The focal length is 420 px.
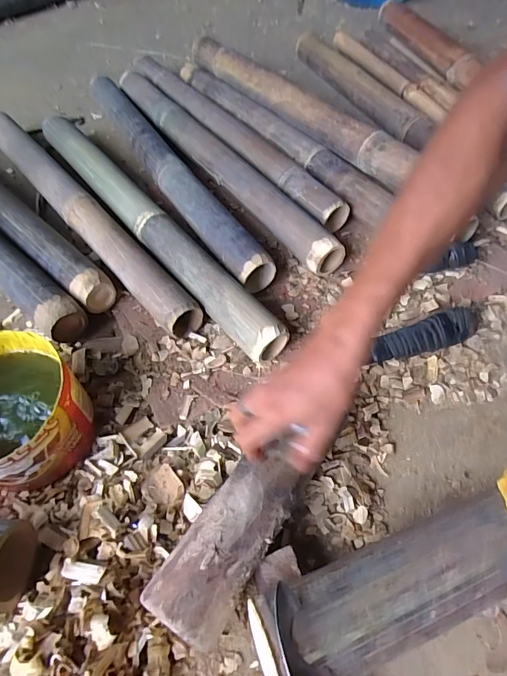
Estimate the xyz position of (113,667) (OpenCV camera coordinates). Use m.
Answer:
(-0.116, 0.275, 0.336)

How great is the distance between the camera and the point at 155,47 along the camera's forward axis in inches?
44.63

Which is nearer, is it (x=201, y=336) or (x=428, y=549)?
(x=428, y=549)

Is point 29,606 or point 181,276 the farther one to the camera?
point 181,276

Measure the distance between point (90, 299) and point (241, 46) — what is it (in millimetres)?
963

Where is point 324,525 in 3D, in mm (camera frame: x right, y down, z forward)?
(75, 198, 437)

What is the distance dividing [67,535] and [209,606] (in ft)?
0.55

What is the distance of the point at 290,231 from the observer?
2.026 ft

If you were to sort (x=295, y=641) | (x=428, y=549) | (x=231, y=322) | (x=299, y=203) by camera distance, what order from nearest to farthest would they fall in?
1. (x=295, y=641)
2. (x=428, y=549)
3. (x=231, y=322)
4. (x=299, y=203)

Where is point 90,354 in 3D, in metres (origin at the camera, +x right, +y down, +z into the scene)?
(-0.219, 0.022, 0.559)

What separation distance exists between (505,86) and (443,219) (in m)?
0.09

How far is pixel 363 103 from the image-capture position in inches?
34.07

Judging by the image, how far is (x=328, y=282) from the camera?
62.1 centimetres

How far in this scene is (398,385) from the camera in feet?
1.75

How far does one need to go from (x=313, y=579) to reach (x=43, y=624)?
23.2cm

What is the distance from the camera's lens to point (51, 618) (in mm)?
351

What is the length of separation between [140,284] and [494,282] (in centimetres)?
49.5

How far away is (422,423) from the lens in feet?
1.66

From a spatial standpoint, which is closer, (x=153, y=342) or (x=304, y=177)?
(x=153, y=342)

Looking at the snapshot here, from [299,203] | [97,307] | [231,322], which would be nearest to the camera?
[231,322]

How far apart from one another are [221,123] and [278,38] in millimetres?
520

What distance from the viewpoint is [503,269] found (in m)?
0.63

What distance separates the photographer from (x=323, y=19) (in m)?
1.17
